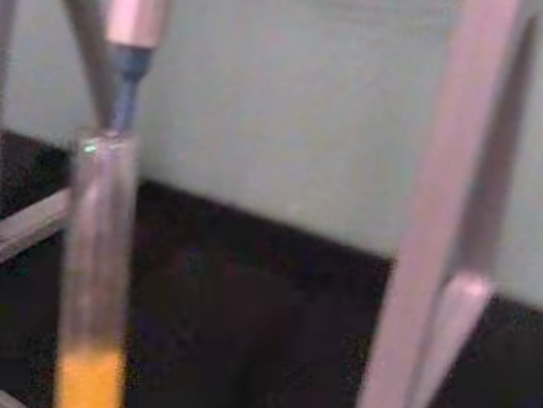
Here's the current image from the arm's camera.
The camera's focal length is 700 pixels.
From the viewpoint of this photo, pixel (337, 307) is 43.2 centimeters away.
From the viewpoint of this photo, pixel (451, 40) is 42.1 centimeters away.
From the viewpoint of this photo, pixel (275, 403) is 35.4 centimeters away.
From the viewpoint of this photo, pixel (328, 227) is 50.9 centimeters away.
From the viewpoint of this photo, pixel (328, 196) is 50.1 centimeters away.
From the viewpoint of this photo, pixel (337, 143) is 48.1 centimeters away.
